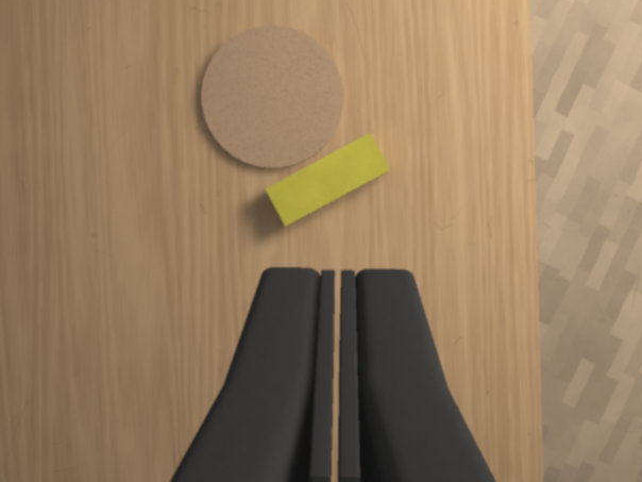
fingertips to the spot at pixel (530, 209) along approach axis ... 27.6 centimetres
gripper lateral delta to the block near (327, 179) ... Left by 0.9 centimetres
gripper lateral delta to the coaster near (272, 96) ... Left by 4.7 centimetres
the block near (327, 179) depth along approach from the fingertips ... 27.0 centimetres
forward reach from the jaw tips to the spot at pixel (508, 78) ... 32.3 centimetres
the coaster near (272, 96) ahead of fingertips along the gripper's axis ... 30.8 centimetres
